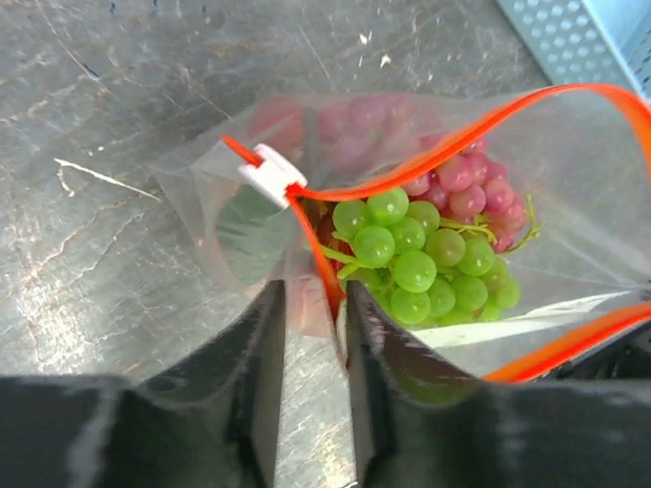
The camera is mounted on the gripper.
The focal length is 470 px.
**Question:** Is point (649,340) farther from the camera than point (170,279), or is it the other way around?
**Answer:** point (649,340)

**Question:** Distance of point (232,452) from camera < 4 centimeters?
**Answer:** no

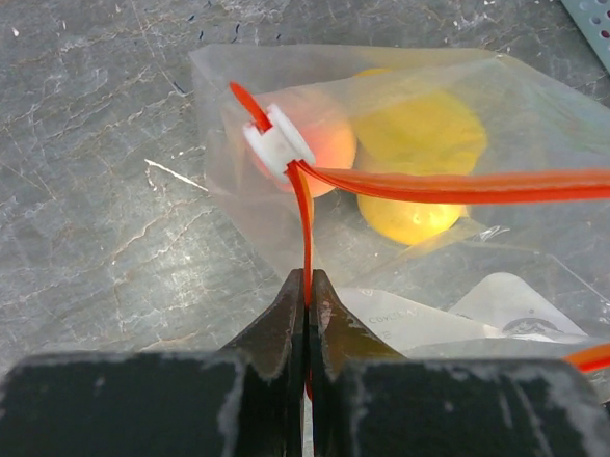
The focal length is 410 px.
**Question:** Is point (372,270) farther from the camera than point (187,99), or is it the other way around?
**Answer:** point (372,270)

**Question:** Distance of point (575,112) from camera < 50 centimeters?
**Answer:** yes

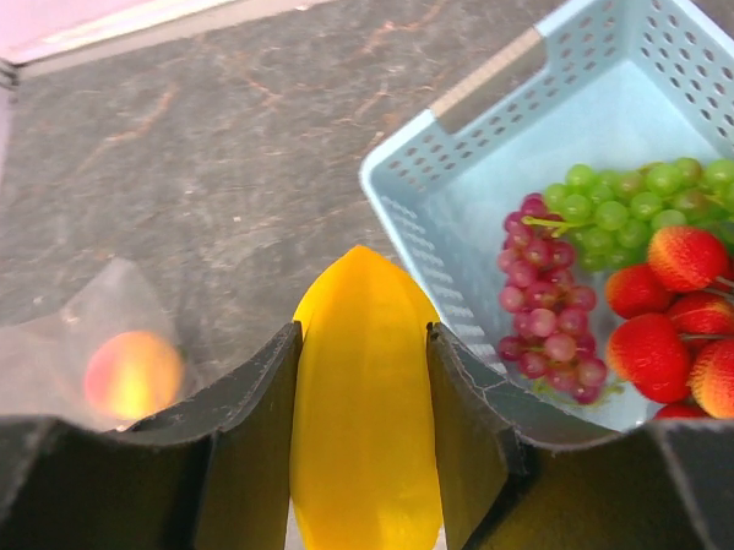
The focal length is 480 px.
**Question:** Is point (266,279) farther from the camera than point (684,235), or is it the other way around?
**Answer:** point (266,279)

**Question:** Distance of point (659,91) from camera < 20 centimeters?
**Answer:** no

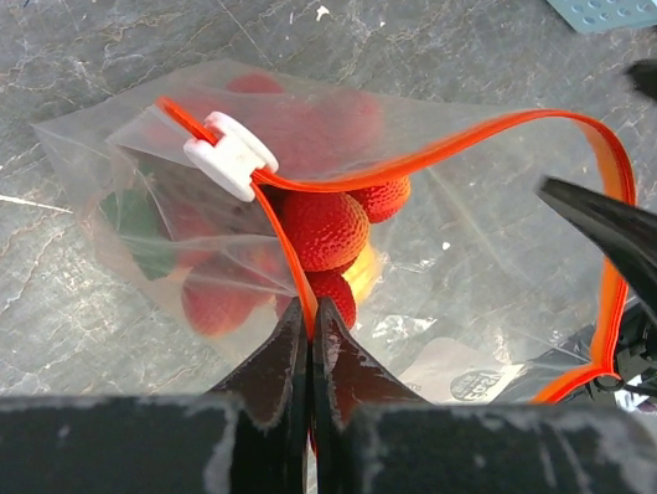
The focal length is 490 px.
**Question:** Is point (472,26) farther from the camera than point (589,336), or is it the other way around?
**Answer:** point (589,336)

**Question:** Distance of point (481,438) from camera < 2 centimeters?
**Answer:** no

